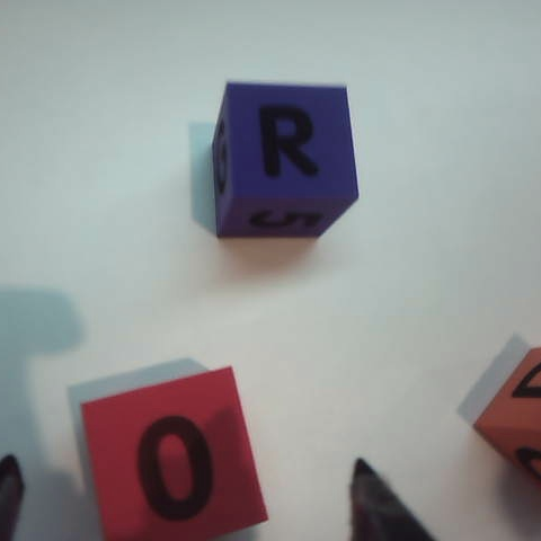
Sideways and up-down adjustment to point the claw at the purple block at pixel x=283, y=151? right by 27 mm, up by 24 mm
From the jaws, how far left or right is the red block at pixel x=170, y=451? left by 11 mm
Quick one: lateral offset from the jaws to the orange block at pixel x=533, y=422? right by 125 mm
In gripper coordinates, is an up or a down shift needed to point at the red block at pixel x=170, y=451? down
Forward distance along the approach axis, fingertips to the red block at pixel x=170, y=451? around 51 mm
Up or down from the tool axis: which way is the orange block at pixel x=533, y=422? down
